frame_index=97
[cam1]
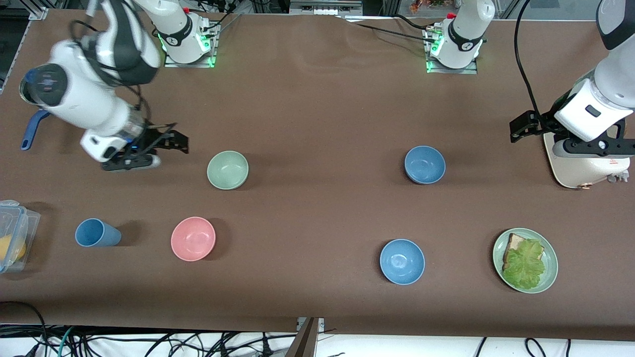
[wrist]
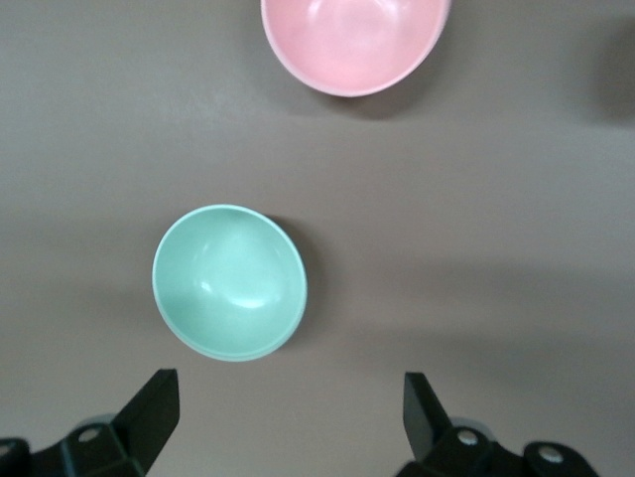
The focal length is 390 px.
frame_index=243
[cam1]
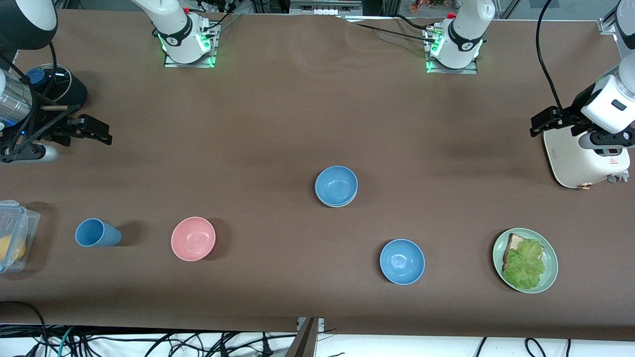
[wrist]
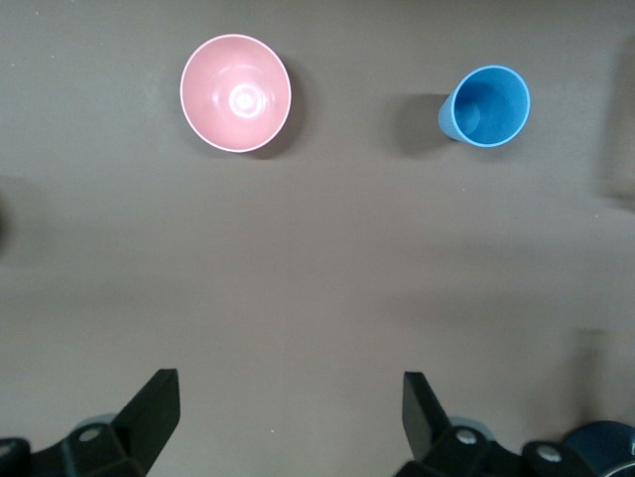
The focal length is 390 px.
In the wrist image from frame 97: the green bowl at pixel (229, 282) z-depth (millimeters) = 374
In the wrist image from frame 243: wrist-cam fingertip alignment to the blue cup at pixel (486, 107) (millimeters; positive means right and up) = [223, 189]
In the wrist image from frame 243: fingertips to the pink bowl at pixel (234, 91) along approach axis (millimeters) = 363
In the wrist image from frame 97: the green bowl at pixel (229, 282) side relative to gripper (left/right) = left
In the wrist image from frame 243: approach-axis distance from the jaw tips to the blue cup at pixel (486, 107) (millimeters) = 336
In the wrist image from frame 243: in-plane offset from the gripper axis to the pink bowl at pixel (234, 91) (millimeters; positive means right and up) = [-97, 212]
